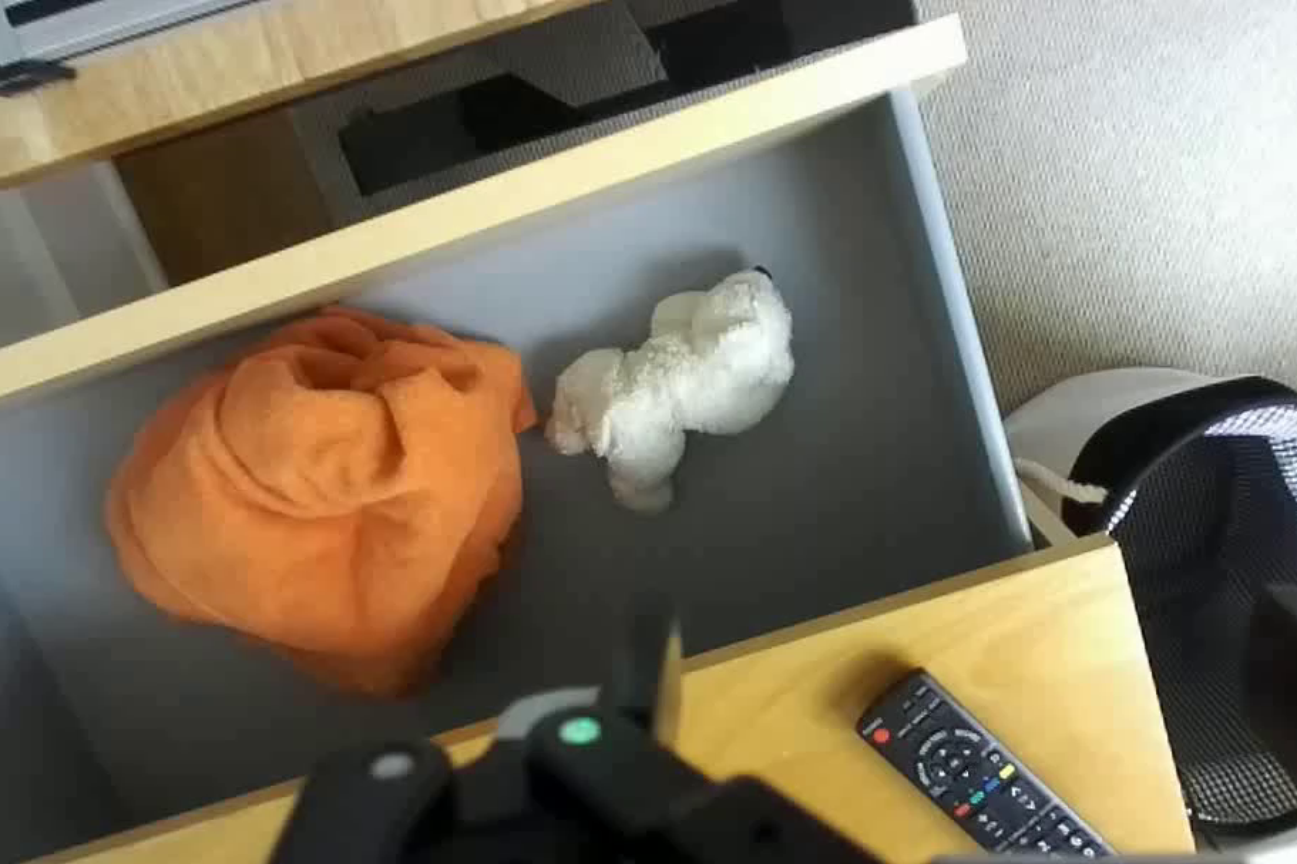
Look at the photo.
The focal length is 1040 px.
Query: closest to cam between the remote and the teddy bear?
(A) the teddy bear
(B) the remote
Result: (B)
Query: From where this photo was taken, how far away is the drawer?
(A) 93 cm
(B) 55 cm
(C) 33 cm
(D) 157 cm
Result: (B)
Query: Any idea how wide the crumpled orange cloth is?
(A) 26 cm
(B) 9 cm
(C) 16 cm
Result: (A)
Query: Estimate the real-world distance between the remote at pixel (984, 770) and the drawer at pixel (550, 180).
(A) 38 cm
(B) 136 cm
(C) 72 cm
Result: (A)
